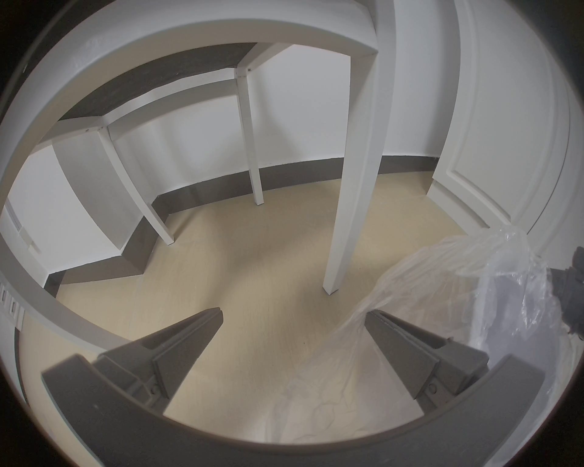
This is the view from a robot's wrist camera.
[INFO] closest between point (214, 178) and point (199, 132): point (199, 132)
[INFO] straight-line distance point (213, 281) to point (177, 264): 14.6 cm
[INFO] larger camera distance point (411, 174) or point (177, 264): point (411, 174)
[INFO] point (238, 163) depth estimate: 49.8 cm
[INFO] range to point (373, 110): 8.6 cm
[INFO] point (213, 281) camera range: 34.1 cm
